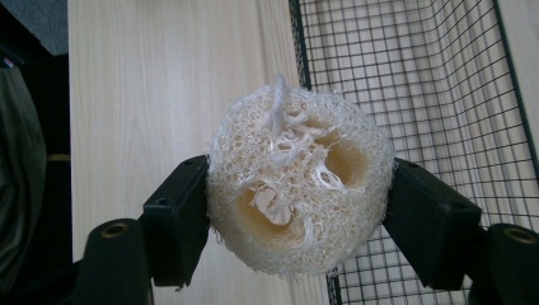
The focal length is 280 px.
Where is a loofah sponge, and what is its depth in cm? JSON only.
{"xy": [300, 172], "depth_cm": 8.2}
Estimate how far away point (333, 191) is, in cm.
8.1
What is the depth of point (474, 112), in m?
0.269
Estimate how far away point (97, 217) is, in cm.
27.5
